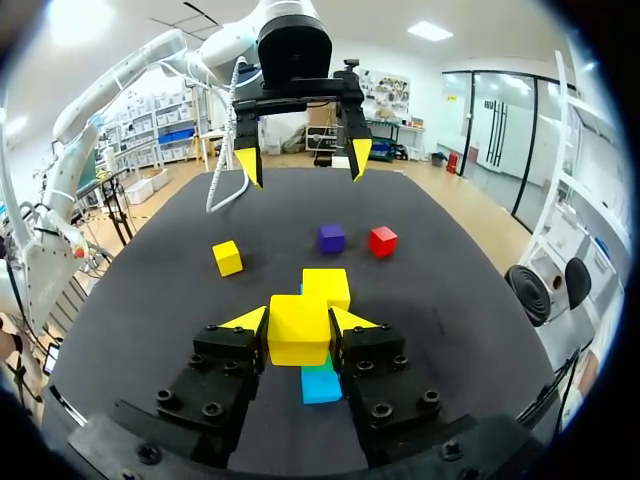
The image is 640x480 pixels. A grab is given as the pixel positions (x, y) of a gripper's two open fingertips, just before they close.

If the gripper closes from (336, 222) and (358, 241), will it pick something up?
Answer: No

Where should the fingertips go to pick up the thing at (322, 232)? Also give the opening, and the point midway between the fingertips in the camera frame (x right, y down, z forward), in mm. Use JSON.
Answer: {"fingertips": [[309, 240], [350, 242]], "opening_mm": 60, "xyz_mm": [35, 13, 309]}

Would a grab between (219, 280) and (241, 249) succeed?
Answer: Yes

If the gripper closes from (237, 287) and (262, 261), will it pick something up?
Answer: No

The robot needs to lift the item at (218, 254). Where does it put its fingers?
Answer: [[210, 268], [246, 257]]

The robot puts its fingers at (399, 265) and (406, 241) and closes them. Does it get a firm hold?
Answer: No

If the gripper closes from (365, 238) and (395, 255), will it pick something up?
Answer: Yes

